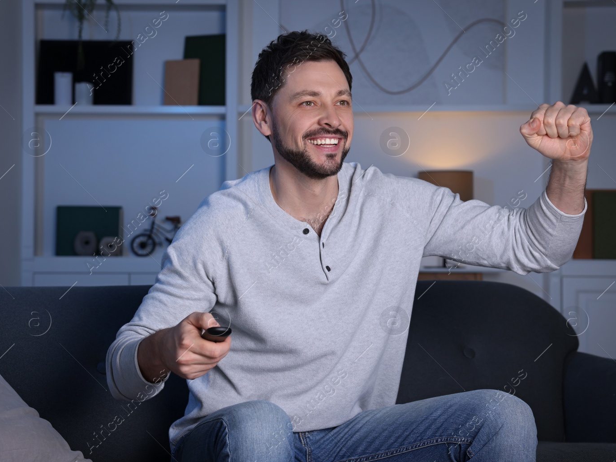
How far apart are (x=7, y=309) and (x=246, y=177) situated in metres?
0.65

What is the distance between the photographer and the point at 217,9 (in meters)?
3.19

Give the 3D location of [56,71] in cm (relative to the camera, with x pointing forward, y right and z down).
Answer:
(316, -128, -81)

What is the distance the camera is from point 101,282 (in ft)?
9.94

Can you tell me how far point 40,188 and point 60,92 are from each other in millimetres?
516

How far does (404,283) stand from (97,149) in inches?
91.3

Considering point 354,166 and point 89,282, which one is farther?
point 89,282

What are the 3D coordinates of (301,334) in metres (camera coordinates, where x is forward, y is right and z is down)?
(1.28, -0.01, 0.21)

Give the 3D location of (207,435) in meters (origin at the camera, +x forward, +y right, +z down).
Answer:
(1.11, -0.18, 0.37)

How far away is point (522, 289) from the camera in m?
1.76

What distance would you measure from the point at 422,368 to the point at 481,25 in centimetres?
216

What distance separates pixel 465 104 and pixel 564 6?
2.35 feet

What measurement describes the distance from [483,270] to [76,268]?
78.5 inches

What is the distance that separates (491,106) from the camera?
10.1 feet

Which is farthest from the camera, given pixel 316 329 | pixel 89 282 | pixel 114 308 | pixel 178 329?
pixel 89 282

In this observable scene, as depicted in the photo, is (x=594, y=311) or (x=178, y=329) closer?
(x=178, y=329)

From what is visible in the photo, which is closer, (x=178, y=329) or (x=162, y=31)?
(x=178, y=329)

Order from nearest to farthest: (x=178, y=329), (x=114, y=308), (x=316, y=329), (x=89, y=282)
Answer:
(x=178, y=329)
(x=316, y=329)
(x=114, y=308)
(x=89, y=282)

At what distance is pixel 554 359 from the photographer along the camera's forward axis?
1.66 metres

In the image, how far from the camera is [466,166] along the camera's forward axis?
3217 mm

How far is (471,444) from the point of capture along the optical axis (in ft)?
3.63

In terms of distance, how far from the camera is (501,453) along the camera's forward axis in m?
1.06

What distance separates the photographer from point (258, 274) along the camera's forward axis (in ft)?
4.31
